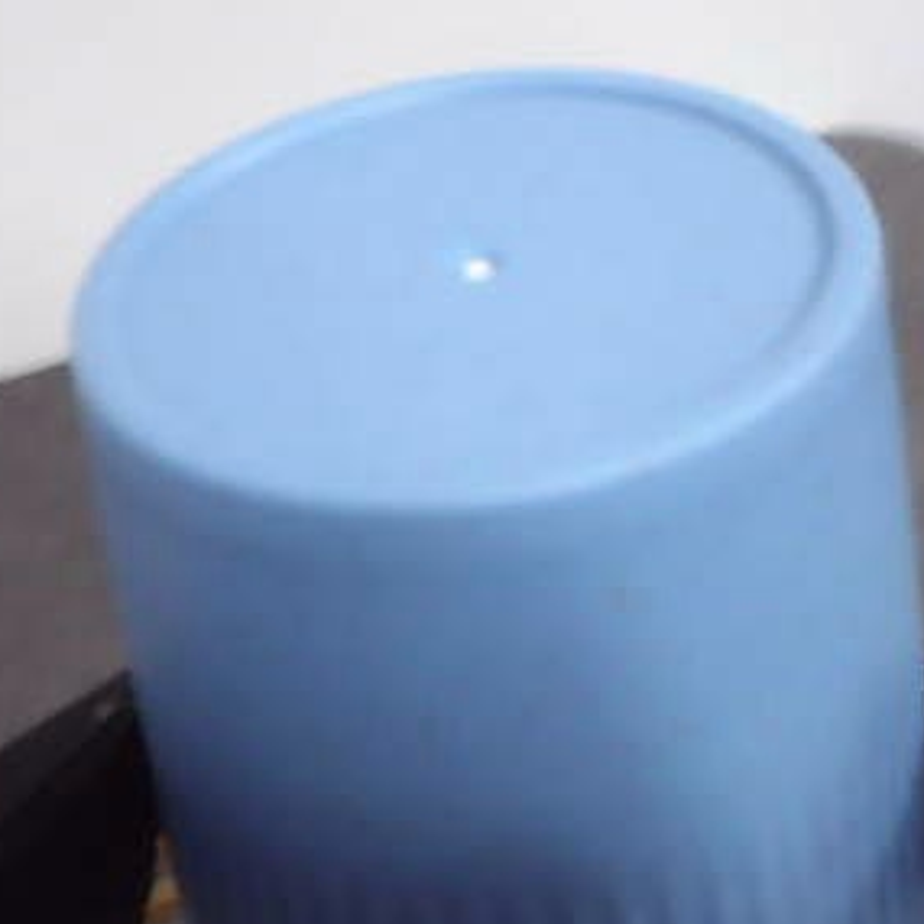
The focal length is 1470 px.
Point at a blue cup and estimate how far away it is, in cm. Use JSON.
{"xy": [491, 380], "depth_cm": 8.9}
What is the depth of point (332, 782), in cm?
9.1
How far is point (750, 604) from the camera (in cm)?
9.0
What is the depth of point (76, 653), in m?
0.534
